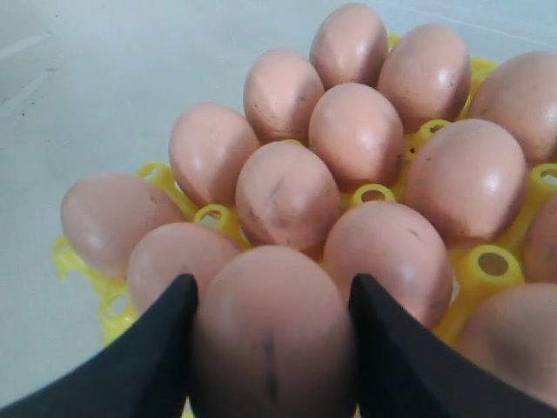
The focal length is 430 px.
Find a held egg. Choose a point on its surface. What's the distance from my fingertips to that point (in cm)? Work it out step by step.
Where the fingertips would meet: pixel (275, 305), depth ≈ 12.0 cm
Held egg: pixel (274, 349), depth ≈ 8.3 cm
Forward = object depth − fingertip depth = 8.3 − 12.0 = -3.7 cm
Right of the fingertips ≈ 0.0 cm
Down from the fingertips ≈ -0.2 cm
Total distance = √(forward² + right² + down²) = √((-3.7)² + 0.0² + (-0.2)²) = 3.7 cm
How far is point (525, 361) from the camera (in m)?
0.107
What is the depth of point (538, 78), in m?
0.173
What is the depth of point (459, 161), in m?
0.148
